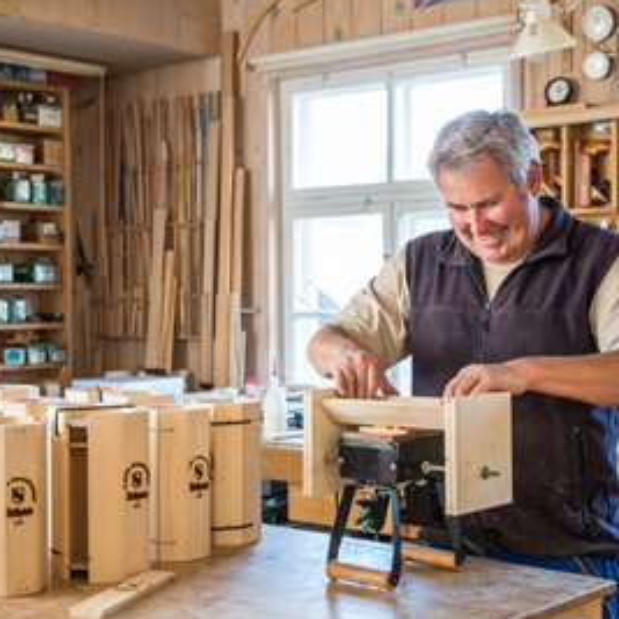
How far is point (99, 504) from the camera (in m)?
1.90
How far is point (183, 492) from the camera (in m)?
2.00
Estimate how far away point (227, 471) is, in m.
2.10
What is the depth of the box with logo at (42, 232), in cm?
654.3
